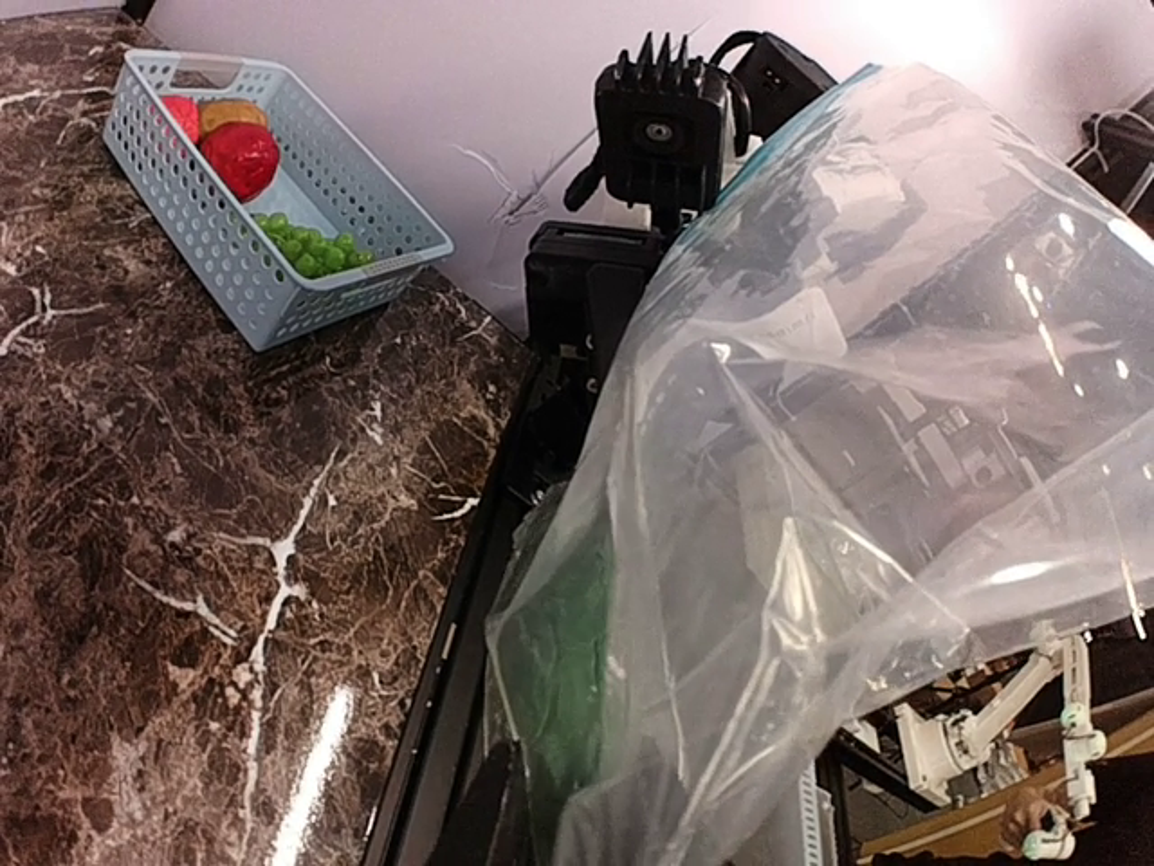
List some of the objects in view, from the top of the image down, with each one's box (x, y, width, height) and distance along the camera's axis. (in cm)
light blue plastic basket: [105, 51, 348, 301]; 54.6 cm
red apple: [200, 123, 79, 79]; 42.2 cm
green grape bunch: [254, 213, 121, 67]; 46.9 cm

